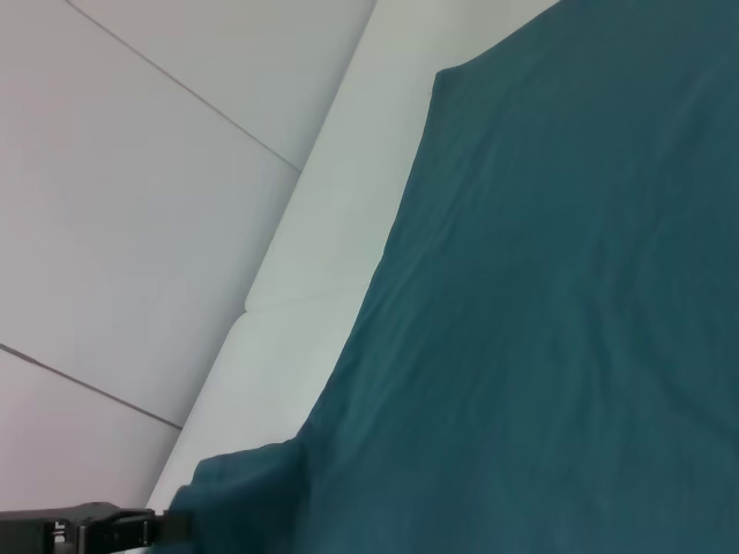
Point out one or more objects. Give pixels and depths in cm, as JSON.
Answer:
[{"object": "white panelled wall", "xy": [139, 173], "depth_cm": 85.3}]

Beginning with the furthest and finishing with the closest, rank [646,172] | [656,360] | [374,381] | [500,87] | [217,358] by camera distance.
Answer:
1. [217,358]
2. [500,87]
3. [374,381]
4. [646,172]
5. [656,360]

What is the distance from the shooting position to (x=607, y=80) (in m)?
0.534

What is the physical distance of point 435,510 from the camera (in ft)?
1.449

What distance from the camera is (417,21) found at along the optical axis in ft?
3.024

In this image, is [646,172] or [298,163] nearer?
[646,172]

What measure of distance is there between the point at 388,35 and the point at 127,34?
34.5 cm

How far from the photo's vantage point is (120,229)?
837 mm

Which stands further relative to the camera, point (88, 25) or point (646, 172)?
point (88, 25)

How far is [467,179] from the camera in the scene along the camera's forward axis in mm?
619

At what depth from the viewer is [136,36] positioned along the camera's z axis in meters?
0.861

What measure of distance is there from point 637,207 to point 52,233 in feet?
2.079

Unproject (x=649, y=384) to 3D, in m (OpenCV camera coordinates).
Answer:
(0.143, 0.055, 0.369)

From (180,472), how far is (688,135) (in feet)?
2.018

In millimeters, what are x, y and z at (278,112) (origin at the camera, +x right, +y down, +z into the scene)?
(-136, -233, 974)

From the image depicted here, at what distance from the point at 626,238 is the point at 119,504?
0.654 m

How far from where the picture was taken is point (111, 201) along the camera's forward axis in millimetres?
832

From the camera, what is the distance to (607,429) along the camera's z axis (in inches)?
14.77
